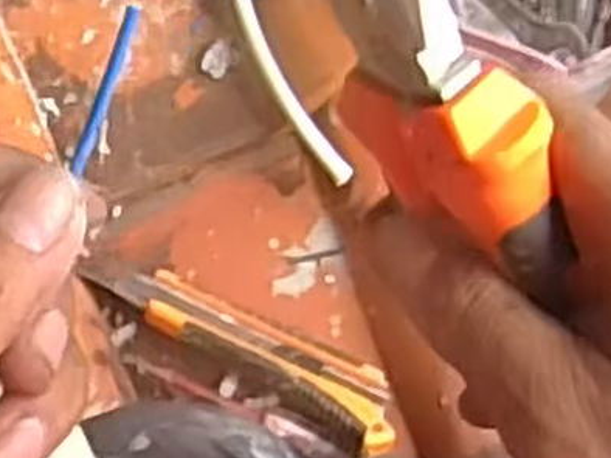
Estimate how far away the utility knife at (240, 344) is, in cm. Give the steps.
Edges: (88, 261), (387, 451)
True size across the view ≈ 16.8 cm
Size in the image = √((387 − 88)² + (451 − 261)²) = 354 px
Focal length ≈ 1220 px
Distance from the camera = focal length × true size / size in the image = 1220 × 16.8 / 354 = 57.9 cm
